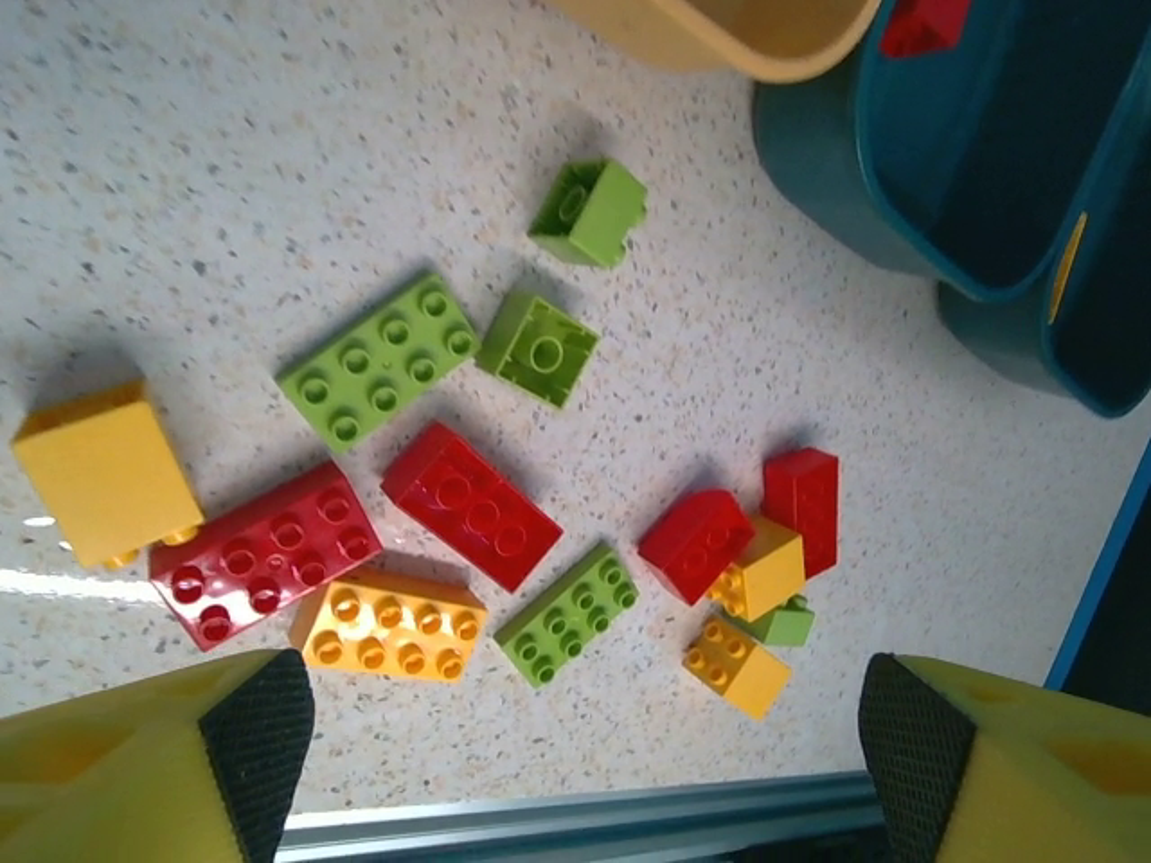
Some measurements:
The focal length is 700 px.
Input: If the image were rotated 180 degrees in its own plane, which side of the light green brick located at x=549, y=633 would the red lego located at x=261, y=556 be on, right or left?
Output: right
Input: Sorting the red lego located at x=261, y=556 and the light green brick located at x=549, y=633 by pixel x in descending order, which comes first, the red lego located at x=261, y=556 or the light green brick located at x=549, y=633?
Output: the light green brick
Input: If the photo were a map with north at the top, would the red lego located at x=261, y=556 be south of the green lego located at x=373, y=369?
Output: yes
